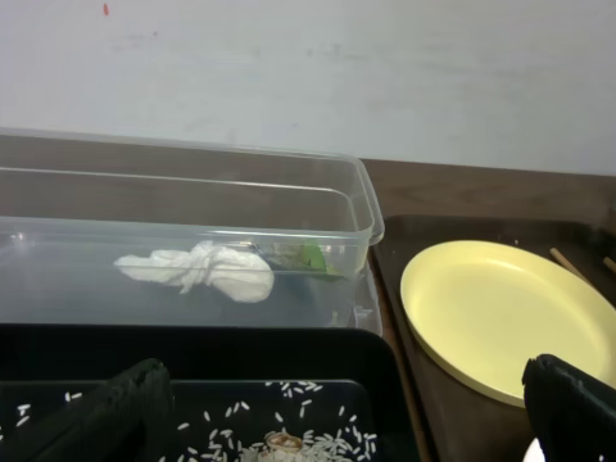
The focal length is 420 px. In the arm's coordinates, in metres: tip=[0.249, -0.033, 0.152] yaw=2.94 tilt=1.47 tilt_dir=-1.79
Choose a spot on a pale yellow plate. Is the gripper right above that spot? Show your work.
Pale yellow plate: at (501, 308)
Spot straight below the gripper: below the image
Gap right in the image: about 0.160 m
Gap up in the image: about 0.212 m
Image right, in the arm's axes = (cos(yaw), sin(yaw)) = (cos(2.94), sin(2.94)) = (-0.980, 0.200)
Image up, in the arm's axes = (-sin(yaw), cos(yaw)) = (-0.200, -0.980)
Move = gap right * image right + gap up * image up = 0.160 * (-0.980, 0.200) + 0.212 * (-0.200, -0.980) = (-0.199, -0.176) m
Goal = tip + move = (0.249, -0.033) + (-0.199, -0.176) = (0.050, -0.209) m
Distance to move = sqrt((-0.199)^2 + (-0.176)^2) = 0.266 m
Lined up (within 0.02 m)? 0.266 >= 0.02, so no
